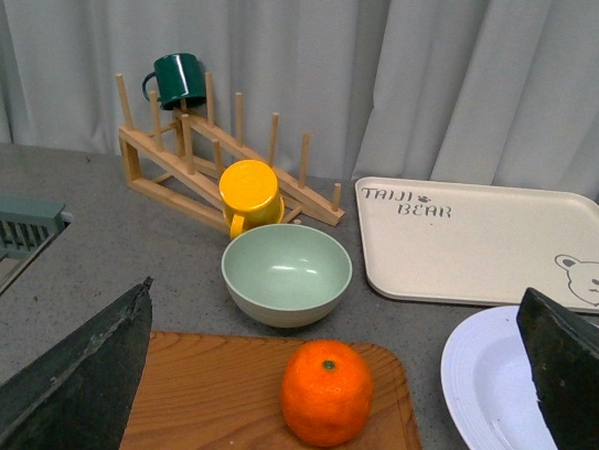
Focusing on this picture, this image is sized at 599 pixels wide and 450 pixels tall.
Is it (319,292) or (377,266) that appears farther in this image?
(377,266)

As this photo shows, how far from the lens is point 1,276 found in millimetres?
588

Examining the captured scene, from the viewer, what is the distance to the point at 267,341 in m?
0.43

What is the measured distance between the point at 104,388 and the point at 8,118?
0.89m

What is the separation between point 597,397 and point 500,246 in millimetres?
587

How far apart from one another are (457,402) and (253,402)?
172 millimetres

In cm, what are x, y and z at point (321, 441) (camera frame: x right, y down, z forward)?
(1.7, 16.4, 33.4)

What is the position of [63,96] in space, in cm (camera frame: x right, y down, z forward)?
(-39.8, -21.7, 72.7)

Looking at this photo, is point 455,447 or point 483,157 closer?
point 455,447

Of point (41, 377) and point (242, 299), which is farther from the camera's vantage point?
point (242, 299)

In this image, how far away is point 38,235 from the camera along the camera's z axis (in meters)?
0.62

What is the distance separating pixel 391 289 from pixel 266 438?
9.24 inches

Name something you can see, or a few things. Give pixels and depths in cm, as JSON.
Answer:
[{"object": "plate", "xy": [491, 389], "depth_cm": 40.1}]

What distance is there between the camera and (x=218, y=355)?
16.30 inches

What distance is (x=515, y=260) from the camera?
0.59 metres

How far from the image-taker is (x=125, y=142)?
25.05 inches

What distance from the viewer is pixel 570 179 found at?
2.350ft

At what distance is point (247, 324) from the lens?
1.534 feet
